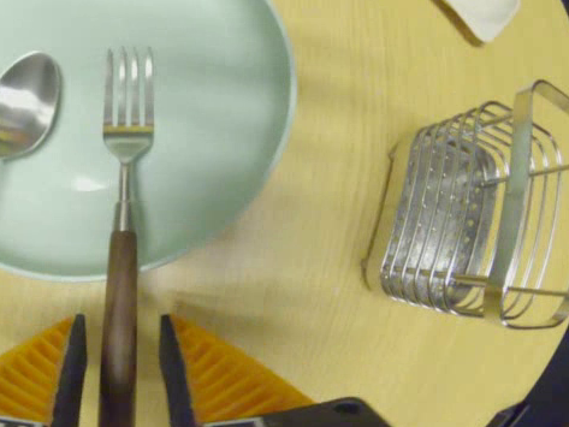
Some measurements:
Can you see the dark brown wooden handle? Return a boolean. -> True
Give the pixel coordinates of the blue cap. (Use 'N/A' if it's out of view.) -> N/A
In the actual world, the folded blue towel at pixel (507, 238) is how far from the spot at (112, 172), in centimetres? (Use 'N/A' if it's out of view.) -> N/A
